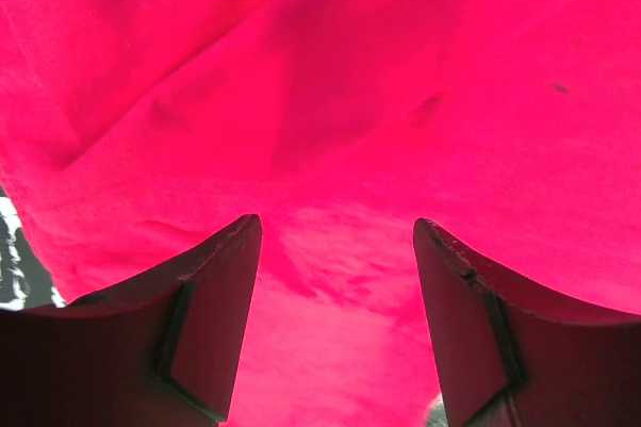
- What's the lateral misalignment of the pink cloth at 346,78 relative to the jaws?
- 3 mm right.
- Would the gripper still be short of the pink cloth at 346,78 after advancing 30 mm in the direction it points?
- Yep.
